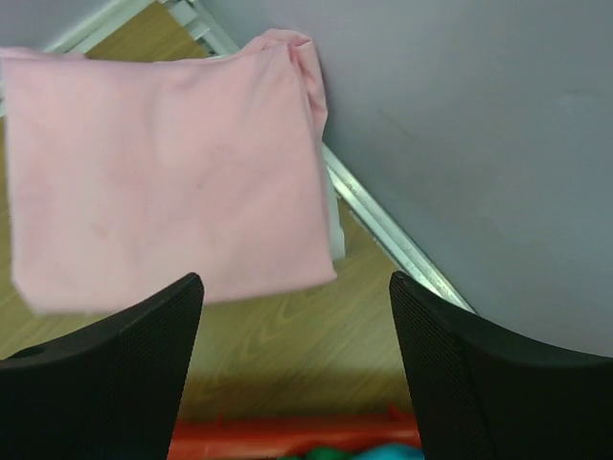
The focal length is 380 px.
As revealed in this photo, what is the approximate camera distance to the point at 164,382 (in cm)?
11.0

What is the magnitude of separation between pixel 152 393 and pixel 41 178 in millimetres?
266

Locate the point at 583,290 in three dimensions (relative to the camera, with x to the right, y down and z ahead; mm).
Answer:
(164, 35, 221)

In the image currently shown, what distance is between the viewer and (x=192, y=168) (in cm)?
30.7

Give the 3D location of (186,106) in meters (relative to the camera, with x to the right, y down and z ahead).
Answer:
(-0.101, -0.103, 0.308)

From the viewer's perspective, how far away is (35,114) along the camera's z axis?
0.284m

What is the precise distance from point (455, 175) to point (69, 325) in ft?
1.071

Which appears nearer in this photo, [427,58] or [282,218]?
[427,58]

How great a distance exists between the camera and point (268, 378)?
32.6 cm

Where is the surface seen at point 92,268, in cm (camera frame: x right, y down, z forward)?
(-17.2, 2.9, 29.5)

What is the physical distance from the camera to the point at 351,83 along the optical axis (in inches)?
10.31

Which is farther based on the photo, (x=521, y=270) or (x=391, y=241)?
(x=391, y=241)

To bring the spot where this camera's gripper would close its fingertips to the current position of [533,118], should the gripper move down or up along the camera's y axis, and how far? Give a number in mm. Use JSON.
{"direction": "up", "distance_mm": 69}

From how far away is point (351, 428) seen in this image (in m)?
0.263

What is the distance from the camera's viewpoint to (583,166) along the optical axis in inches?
6.28

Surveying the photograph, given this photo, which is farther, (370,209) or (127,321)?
(370,209)

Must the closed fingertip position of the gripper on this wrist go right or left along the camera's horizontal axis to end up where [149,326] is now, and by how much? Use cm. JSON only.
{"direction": "left", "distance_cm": 3.7}

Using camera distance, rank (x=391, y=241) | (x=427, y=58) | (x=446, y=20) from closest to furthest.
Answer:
(x=446, y=20) < (x=427, y=58) < (x=391, y=241)

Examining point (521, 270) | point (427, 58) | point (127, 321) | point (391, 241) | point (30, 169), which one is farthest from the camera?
point (391, 241)

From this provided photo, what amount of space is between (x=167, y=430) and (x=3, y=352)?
0.951 feet

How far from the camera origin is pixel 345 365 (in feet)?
1.093

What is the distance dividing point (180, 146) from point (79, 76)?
0.091 m

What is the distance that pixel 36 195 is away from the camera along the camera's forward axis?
0.957 feet

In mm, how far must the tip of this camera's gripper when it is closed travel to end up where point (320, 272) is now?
142

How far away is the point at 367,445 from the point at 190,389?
156 mm

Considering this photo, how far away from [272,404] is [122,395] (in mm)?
263

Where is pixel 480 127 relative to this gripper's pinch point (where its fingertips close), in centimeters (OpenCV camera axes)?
(9.4, -7.3, 4.3)
